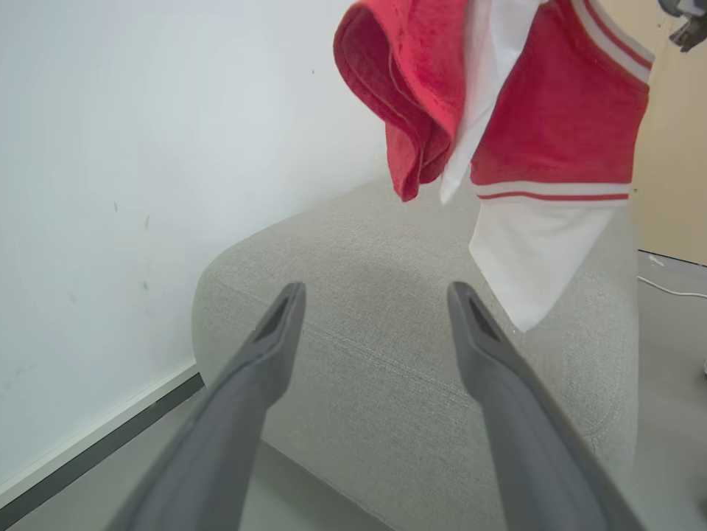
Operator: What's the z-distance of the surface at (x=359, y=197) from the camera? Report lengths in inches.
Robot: around 25.8 inches
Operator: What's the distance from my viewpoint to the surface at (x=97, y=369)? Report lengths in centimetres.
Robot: around 52.9 centimetres
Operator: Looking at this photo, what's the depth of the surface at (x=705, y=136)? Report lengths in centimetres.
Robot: around 100.5 centimetres
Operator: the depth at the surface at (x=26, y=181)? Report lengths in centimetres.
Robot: around 41.2 centimetres
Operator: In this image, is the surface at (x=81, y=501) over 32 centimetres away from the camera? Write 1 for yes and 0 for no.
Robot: 1
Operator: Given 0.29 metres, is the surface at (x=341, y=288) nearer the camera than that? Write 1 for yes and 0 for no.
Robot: 0
